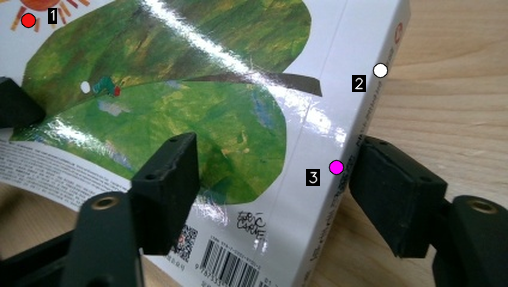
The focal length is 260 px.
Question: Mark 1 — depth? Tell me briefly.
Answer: The camera sees mark 1 at a depth of 13.4 centimetres.

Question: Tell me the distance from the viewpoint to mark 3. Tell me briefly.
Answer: Along the camera's viewing axis, mark 3 is 7.6 centimetres out.

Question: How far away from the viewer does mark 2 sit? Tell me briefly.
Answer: Measured from the camera, mark 2 is 7.7 centimetres away.

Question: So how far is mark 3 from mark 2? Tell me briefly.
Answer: Going straight from mark 3 to mark 2 covers 3.2 centimetres.

